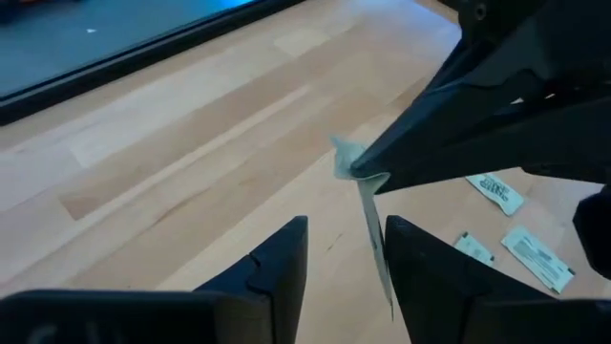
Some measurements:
From where the picture was taken, the spot at (x=417, y=56) is about 473 mm away.
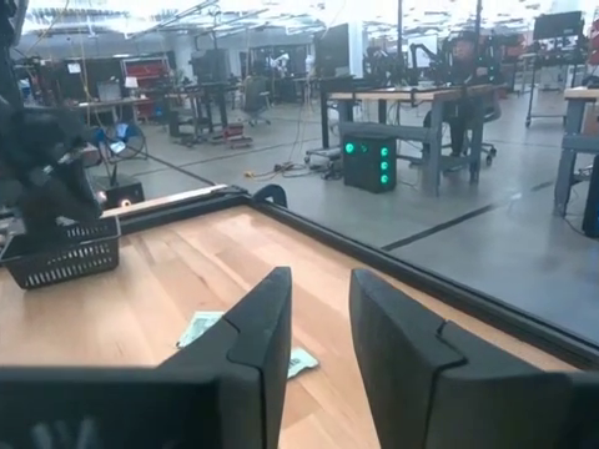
From where the picture was taken, the spot at (x=471, y=121) is about 3504 mm away.
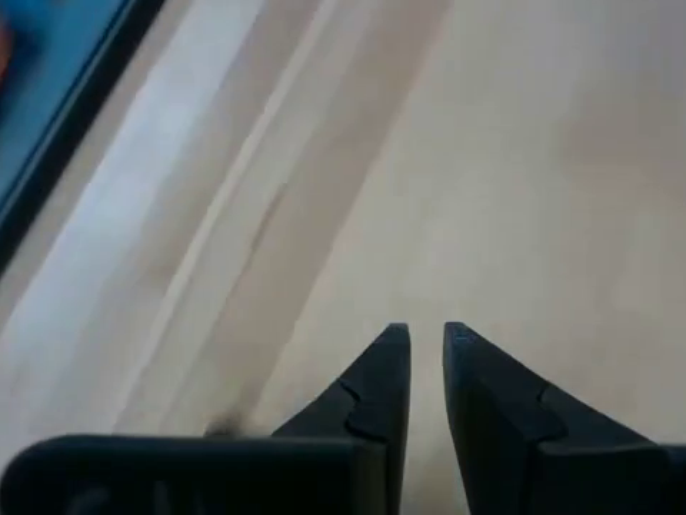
From where the picture was taken, the spot at (x=207, y=85) is about 341 mm away.
